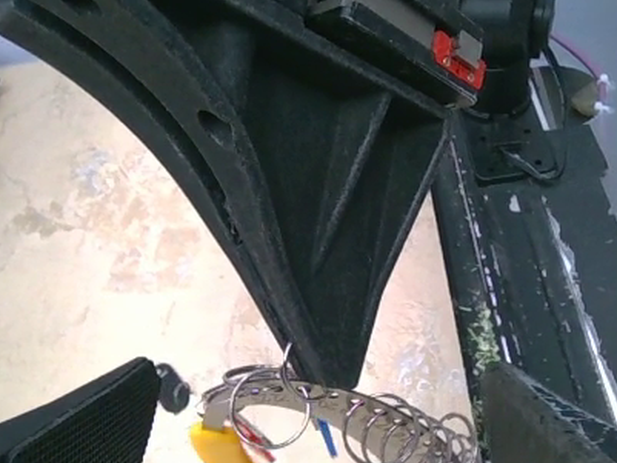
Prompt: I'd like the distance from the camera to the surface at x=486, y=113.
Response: 548 millimetres

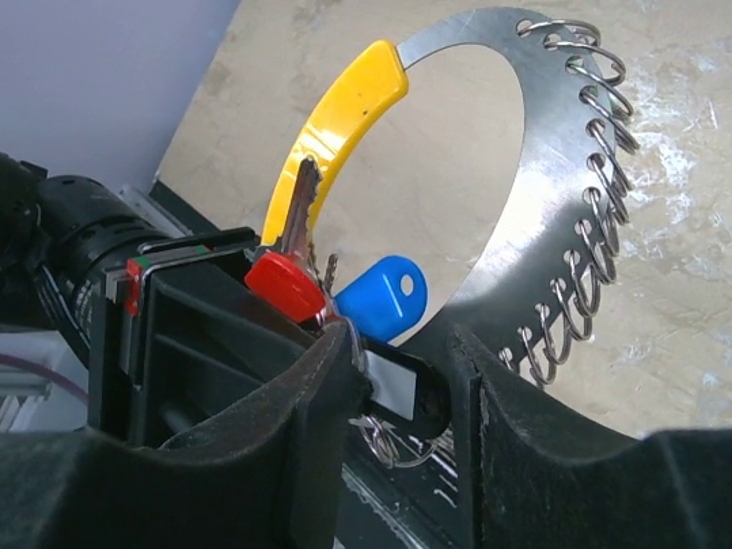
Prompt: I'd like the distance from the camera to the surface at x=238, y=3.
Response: 711 millimetres

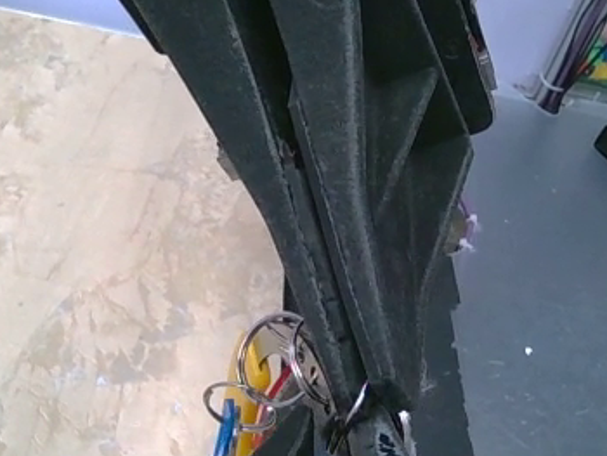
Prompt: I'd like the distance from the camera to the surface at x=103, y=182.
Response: 611 millimetres

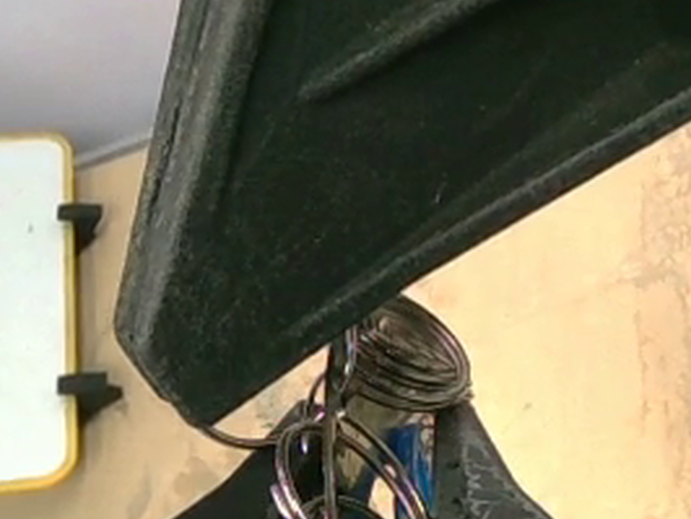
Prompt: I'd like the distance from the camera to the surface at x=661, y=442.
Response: 497 millimetres

